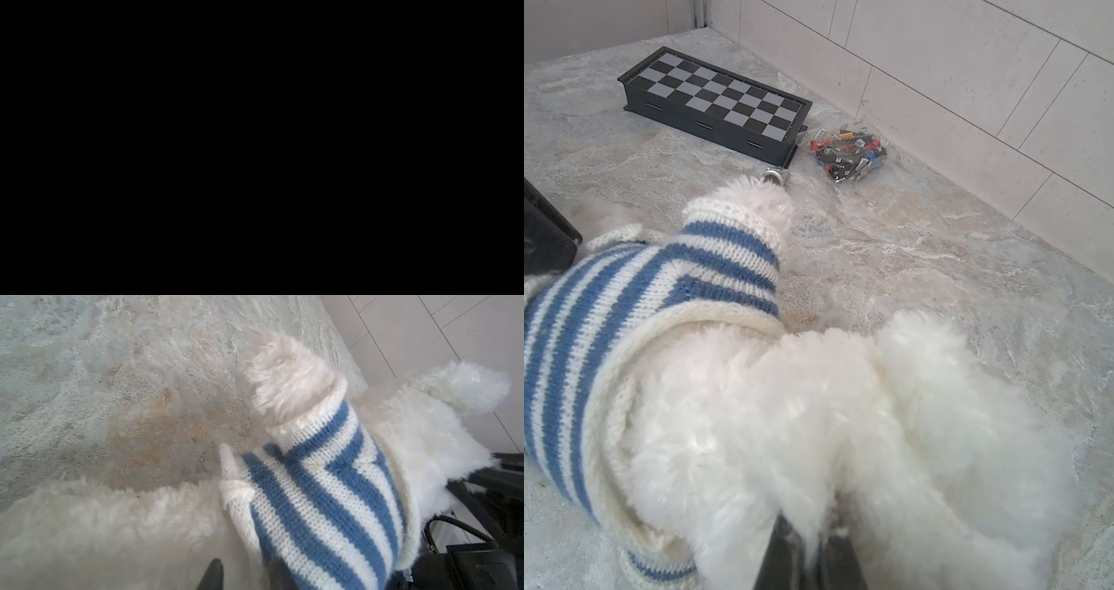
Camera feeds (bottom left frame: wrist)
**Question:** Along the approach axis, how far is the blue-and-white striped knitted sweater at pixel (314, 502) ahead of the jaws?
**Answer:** approximately 1.7 cm

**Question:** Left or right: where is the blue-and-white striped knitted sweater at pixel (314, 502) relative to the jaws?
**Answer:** right

